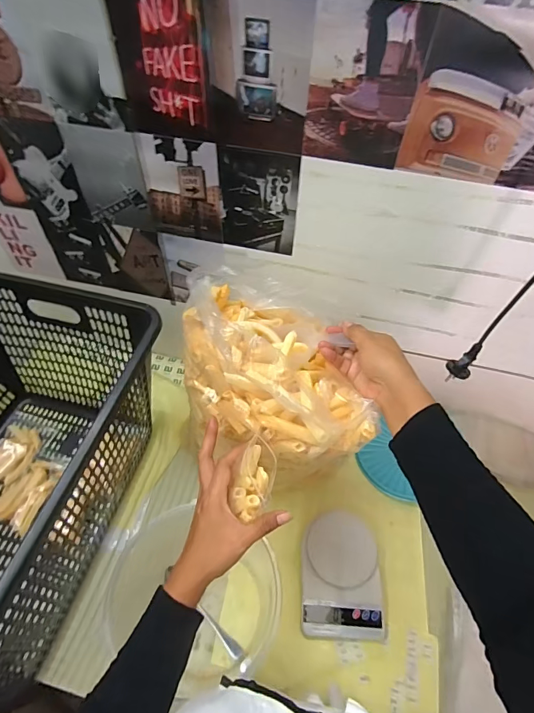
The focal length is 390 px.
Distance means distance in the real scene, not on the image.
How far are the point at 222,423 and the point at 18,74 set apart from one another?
53.8 centimetres

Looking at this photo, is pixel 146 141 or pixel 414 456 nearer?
pixel 414 456

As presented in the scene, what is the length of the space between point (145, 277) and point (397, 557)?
0.690m

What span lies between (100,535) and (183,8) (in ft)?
2.477

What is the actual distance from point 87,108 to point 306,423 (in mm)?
507

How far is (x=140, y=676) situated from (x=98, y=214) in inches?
25.49

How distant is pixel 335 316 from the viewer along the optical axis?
2.223ft

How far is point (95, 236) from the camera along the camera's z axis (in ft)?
2.324

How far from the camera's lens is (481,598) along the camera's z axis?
34.5cm

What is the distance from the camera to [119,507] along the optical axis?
2.334ft

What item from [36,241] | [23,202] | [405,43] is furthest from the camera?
[36,241]

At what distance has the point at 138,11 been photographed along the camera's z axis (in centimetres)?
42.5

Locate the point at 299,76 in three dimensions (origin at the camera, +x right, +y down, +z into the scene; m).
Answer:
(0.037, -0.316, 0.436)

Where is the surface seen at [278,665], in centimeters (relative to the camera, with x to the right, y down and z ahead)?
(1.7, 46.3, 57.9)

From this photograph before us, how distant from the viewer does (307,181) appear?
0.527m

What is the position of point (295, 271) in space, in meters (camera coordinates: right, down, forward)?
(0.049, -0.143, 0.649)

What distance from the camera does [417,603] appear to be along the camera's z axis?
633mm

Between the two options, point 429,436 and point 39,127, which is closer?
point 429,436

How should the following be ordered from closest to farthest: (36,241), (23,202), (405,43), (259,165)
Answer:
(405,43) → (259,165) → (23,202) → (36,241)

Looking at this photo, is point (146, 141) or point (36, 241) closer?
point (146, 141)

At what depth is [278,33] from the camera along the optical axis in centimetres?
41.0

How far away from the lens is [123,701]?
1.150 feet

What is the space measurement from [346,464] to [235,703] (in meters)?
0.523
